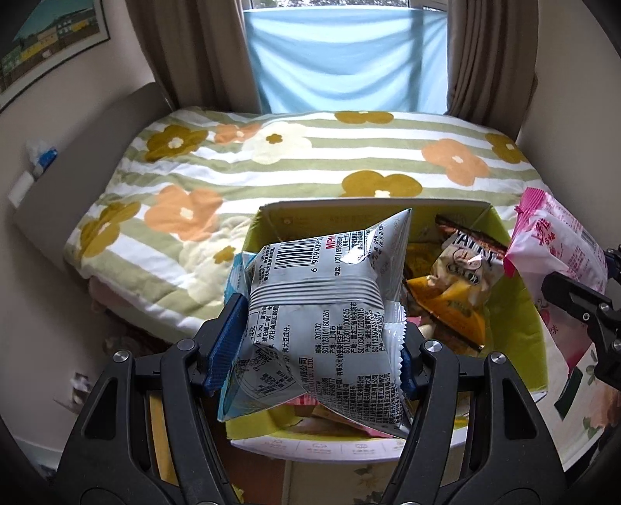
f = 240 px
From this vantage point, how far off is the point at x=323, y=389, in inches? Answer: The point at x=323, y=389 sits about 3.1 inches away.
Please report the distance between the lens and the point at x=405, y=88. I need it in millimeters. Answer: I'd estimate 1133 millimeters.
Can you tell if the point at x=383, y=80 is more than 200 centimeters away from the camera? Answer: No
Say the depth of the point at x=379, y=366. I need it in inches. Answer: Close to 2.9 inches.
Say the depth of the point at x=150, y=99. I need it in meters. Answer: About 0.942 meters.
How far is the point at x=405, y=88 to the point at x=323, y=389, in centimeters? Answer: roughly 151.1 centimeters
